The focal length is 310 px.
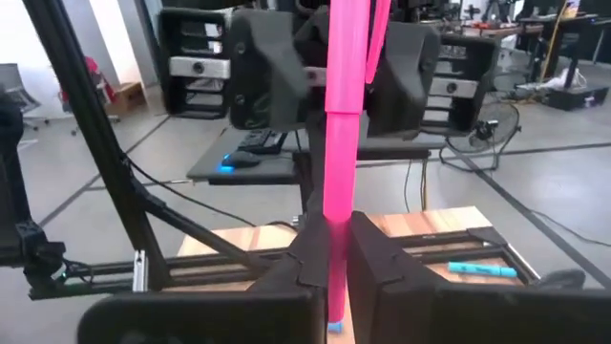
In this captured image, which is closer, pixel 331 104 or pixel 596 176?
pixel 331 104

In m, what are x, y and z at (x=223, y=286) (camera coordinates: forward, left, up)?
(0.649, 0.166, -0.236)

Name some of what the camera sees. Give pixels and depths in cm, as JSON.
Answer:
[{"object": "pink marker", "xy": [343, 143], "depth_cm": 9.4}]

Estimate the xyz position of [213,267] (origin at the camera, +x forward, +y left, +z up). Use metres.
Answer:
(0.689, 0.199, -0.208)

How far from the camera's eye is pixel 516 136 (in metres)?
3.195

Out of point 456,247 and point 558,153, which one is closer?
point 456,247

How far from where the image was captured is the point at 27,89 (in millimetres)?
4669

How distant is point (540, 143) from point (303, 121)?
3699 millimetres

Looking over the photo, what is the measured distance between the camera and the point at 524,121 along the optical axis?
3499mm

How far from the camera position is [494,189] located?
237.8 cm

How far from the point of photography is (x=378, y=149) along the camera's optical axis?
0.858 metres

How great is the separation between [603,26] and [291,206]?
4.575 meters

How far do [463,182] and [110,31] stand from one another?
5670 millimetres

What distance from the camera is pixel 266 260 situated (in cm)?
66.3

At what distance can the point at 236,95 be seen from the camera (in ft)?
0.527

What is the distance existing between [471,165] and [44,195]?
3.964 metres

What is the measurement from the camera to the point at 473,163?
2.766 meters
